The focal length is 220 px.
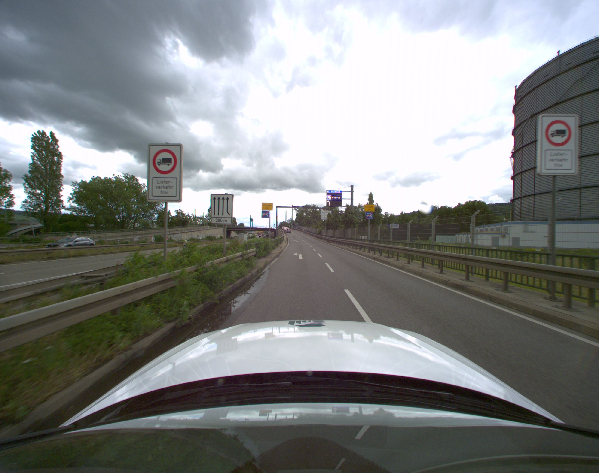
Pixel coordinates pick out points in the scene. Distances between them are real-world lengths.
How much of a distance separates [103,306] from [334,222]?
3545cm

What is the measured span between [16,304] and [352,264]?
10844 millimetres

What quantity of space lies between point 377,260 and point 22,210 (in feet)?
207

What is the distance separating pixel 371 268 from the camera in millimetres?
10474

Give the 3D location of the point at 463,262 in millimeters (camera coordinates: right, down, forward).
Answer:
(4995, 845, 7029)

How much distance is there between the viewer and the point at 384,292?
19.8 ft

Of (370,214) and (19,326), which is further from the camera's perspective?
(370,214)

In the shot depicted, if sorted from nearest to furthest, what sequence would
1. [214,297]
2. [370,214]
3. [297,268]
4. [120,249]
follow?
[214,297]
[297,268]
[370,214]
[120,249]

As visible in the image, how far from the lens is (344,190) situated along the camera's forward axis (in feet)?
112

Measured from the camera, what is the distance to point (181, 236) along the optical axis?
6908cm

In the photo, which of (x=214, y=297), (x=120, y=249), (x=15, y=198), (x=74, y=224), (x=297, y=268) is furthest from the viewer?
(x=74, y=224)

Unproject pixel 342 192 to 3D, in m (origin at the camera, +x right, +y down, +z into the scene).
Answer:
(5.82, -6.33, 33.67)

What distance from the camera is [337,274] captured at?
901 centimetres

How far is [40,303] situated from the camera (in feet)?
13.5

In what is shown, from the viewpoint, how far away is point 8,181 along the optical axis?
39950 millimetres

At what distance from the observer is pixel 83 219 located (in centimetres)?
5414

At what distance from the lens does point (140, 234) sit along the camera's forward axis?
48893mm

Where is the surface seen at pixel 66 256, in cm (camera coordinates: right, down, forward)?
(-1707, 149, 1614)

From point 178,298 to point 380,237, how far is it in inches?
636

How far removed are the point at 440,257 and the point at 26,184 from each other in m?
66.3

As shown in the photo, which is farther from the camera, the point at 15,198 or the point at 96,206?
the point at 96,206

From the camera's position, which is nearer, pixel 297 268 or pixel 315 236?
pixel 297 268

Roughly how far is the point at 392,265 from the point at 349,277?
4212 millimetres
